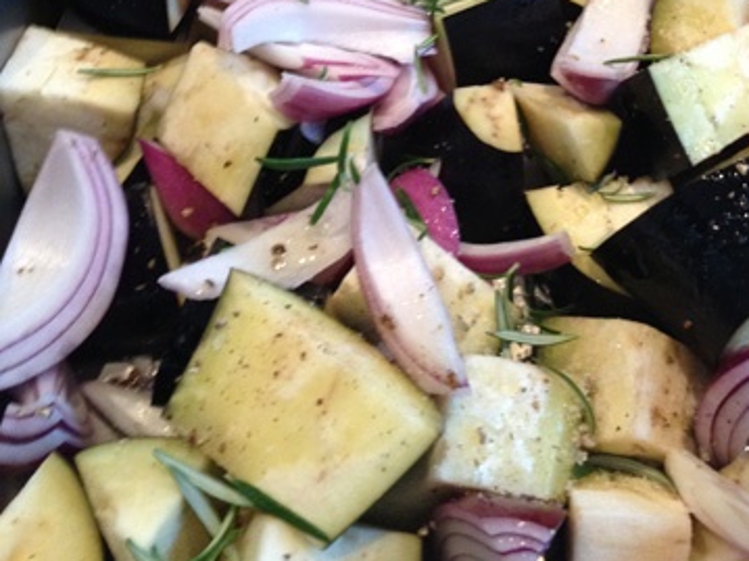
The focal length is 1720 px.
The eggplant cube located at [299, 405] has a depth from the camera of 35.9 cm.
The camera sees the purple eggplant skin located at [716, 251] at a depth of 38.5 cm.
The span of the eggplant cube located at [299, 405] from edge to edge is 3.8 cm.
